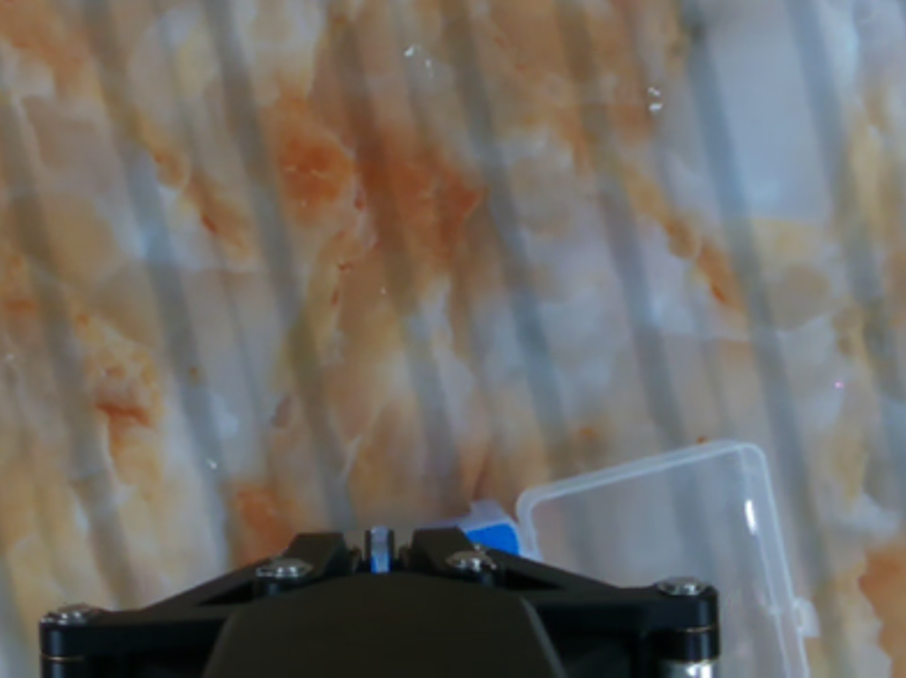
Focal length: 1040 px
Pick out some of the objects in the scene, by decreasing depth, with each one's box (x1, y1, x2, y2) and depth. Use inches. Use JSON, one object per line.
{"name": "clear plastic container", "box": [516, 440, 816, 678], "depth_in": 14.7}
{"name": "blue object", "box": [466, 523, 519, 556], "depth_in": 13.2}

